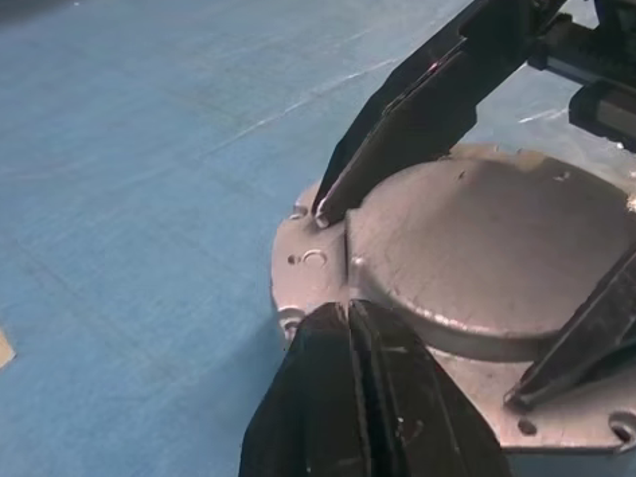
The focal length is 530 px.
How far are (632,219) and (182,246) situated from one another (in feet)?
0.441

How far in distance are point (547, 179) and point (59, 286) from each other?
15.0 centimetres

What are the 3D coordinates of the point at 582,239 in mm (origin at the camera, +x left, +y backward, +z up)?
(-55, -114, 0)

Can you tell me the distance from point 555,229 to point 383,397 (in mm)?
68

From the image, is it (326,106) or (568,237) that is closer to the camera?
(568,237)

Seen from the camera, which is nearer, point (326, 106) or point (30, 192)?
point (30, 192)

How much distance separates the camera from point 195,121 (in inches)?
10.07

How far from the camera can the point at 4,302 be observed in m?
0.167

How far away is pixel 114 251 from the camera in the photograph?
18.4cm

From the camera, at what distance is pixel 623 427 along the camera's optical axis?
0.301ft

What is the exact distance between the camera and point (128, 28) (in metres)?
0.365

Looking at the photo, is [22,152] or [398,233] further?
[22,152]

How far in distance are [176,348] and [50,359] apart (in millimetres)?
38

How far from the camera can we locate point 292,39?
333 millimetres

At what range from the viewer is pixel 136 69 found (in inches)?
12.22

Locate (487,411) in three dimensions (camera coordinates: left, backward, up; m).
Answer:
(-0.030, -0.095, -0.031)

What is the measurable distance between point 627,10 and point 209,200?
14.3 centimetres

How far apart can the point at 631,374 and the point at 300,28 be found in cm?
30.3

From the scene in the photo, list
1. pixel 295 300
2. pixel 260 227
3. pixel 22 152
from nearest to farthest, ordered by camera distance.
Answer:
pixel 295 300, pixel 260 227, pixel 22 152

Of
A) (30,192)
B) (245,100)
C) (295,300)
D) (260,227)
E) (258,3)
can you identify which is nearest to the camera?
(295,300)

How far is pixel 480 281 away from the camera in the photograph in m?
0.107

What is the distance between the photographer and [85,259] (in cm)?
18.2

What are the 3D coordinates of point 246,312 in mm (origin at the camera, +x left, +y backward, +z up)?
(22, -161, -23)
